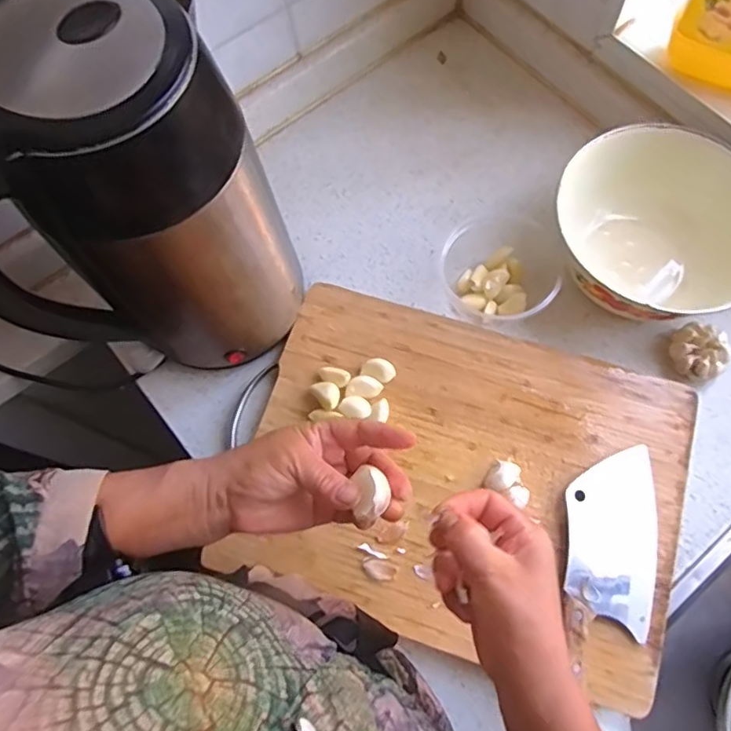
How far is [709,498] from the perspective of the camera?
51.3 cm

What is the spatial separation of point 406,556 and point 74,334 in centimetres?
32.4

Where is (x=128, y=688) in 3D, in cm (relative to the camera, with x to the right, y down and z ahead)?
(-8.8, 12.1, 21.5)

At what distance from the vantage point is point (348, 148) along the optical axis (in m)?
0.68

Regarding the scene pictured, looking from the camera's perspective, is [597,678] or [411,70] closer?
[597,678]

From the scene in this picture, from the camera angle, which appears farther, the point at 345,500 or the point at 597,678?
the point at 597,678

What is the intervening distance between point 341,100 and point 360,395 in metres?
0.38

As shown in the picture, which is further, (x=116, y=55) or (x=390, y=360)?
(x=390, y=360)

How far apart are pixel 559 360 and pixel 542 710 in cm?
32.7

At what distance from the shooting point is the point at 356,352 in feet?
1.86

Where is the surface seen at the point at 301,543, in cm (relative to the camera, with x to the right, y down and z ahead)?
(-5.6, 15.8, 50.7)

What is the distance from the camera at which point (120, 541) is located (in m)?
0.36

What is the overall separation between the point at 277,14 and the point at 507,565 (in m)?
0.58

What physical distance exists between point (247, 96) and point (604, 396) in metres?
0.49

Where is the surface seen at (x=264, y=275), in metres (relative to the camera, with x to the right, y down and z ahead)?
(-0.082, -0.074, 0.485)

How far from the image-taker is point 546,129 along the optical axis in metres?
0.68

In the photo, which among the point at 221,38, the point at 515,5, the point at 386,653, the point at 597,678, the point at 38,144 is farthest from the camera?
the point at 515,5

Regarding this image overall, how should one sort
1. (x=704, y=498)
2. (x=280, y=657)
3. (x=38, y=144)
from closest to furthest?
(x=280, y=657)
(x=38, y=144)
(x=704, y=498)

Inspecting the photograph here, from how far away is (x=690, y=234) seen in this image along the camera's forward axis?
22.77 inches

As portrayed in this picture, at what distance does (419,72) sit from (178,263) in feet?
1.49

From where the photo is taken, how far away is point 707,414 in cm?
54.0

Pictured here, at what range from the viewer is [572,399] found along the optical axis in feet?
1.74

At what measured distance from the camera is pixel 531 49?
0.70 m
